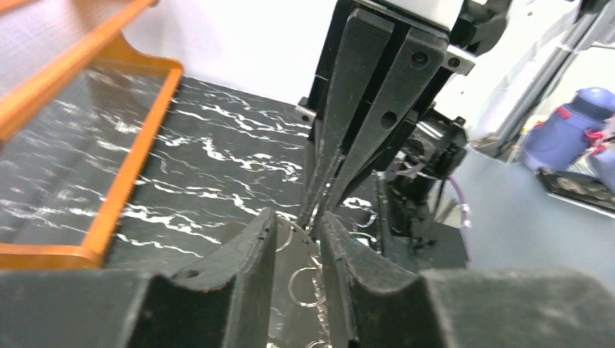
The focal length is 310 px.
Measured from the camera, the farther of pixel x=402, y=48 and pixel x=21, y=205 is pixel x=21, y=205.
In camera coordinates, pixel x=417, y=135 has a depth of 43 centimeters.
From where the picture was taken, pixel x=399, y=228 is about 45 centimeters away.
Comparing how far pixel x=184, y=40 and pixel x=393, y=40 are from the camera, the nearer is pixel x=393, y=40.
